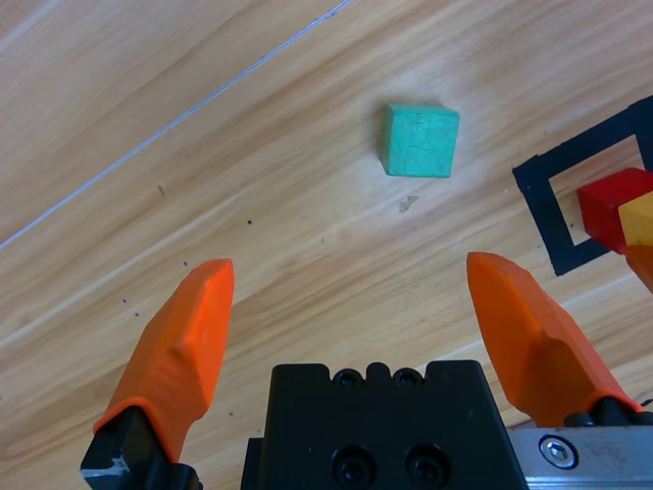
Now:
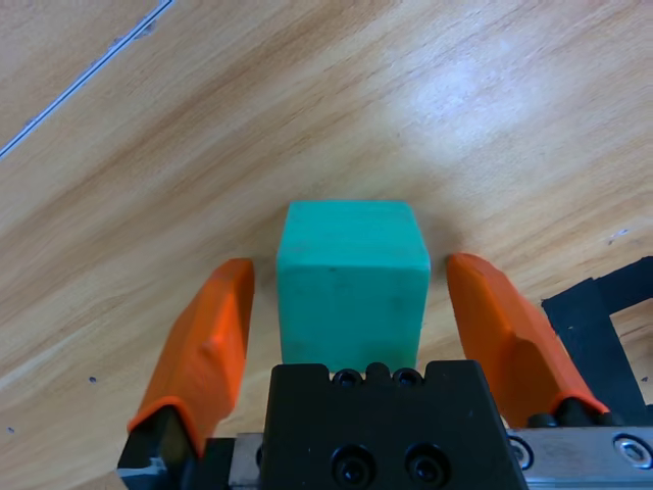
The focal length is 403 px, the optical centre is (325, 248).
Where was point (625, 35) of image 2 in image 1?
[542, 26]
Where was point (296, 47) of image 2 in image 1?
[398, 26]
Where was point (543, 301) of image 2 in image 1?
[513, 170]
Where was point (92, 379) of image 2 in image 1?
[249, 221]
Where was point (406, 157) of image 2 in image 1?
[444, 82]
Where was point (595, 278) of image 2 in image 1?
[539, 154]
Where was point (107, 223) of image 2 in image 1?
[287, 114]
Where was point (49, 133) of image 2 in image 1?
[271, 63]
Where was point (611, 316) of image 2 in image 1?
[550, 180]
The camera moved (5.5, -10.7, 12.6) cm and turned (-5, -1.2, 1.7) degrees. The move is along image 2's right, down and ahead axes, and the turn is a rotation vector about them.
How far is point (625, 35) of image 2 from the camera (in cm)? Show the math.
Same point in image 1: (542, 26)
Lens distortion: small
Without the rotation = (542, 26) rotated by (5, 1.2, -1.7) degrees = (558, -32)
Parallax in x = 558 − 625 = -67 px
Pixels from centre = 558 − 325 = 233 px
Depth = (focal length × move right − pixels from centre × move ahead) ÷ parallax = (403 × 5.5 − 233 × 12.6) ÷ (-67) = (2216.5 − 2935.8) ÷ (-67) = -719.3 ÷ (-67) = 10.7 cm
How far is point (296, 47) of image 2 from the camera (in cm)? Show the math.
Same point in image 1: (398, 26)
Lens distortion: small
Without the rotation = (398, 26) rotated by (5, 1.2, -1.7) degrees = (403, -26)
Parallax in x = 403 − 296 = 107 px
Pixels from centre = 403 − 325 = 78 px
Depth = (focal length × move right − pixels from centre × move ahead) ÷ parallax = (403 × 5.5 − 78 × 12.6) ÷ 107 = (2216.5 − 982.8) ÷ 107 = 1233.7 ÷ 107 = 11.5 cm
